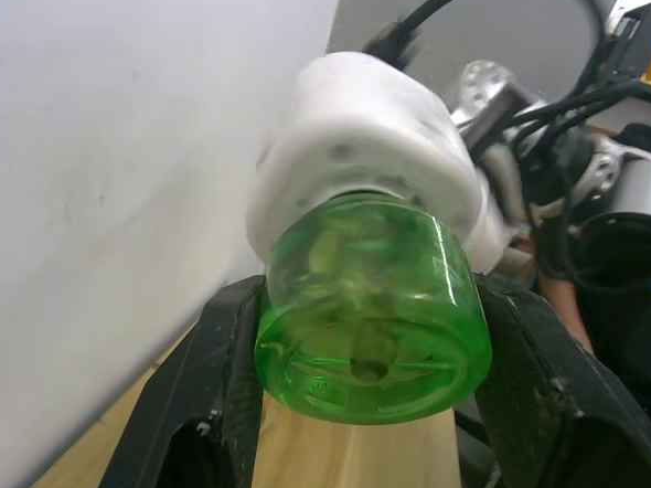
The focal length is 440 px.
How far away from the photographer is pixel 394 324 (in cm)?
6.9

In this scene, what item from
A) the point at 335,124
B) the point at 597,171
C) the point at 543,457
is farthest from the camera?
the point at 597,171

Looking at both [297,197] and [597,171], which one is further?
[597,171]

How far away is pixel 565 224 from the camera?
261 mm

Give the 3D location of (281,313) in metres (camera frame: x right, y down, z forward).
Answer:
(-0.007, 0.011, 0.071)

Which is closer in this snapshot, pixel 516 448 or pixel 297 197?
pixel 516 448

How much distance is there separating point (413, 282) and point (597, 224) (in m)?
0.238

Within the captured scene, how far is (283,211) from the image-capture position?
3.99 inches

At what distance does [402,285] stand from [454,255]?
0.017 metres

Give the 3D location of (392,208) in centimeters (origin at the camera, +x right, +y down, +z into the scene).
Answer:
(1.3, -0.7, 8.3)

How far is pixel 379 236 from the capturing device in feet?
0.257

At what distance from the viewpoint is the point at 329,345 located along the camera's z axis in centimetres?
7.3

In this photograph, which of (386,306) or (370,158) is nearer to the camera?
(386,306)

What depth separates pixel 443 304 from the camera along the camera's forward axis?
6.8 cm

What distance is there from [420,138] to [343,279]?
42mm

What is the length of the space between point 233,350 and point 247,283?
0.021 m

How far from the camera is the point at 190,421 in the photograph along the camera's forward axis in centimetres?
5.7

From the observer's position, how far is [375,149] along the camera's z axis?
0.093 meters

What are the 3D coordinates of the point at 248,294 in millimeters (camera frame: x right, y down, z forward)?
(-14, 9, 81)

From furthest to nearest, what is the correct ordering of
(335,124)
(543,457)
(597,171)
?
(597,171), (335,124), (543,457)

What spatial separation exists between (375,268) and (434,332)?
14 mm

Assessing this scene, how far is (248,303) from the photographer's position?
0.257ft
